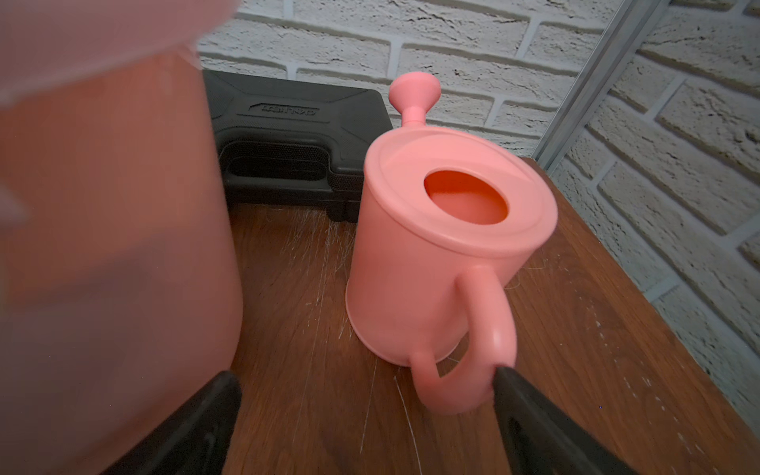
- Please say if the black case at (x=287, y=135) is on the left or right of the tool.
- To center on the black case at (x=287, y=135), the arm must translate left.
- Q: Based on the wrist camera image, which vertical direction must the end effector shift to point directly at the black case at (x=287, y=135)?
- In image space, the end effector points at the black case at (x=287, y=135) after moving up.
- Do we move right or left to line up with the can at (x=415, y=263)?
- To bring the tool in line with the can at (x=415, y=263), nudge it right.
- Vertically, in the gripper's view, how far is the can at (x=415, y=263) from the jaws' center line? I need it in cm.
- In the tool frame, the can at (x=415, y=263)'s up/down displacement from the approach line is 2.7 centimeters up.
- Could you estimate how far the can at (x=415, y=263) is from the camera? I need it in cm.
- The can at (x=415, y=263) sits 11.3 centimeters from the camera.
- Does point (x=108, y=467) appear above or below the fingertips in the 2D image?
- Point (x=108, y=467) appears below the fingertips in the 2D image.
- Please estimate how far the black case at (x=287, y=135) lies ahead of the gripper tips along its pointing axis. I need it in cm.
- Projected onto the approach axis, the distance from the fingertips to the black case at (x=287, y=135) comes to 19.1 centimeters.
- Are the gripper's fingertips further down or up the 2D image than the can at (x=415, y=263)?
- In the 2D image, the gripper's fingertips appear further down.
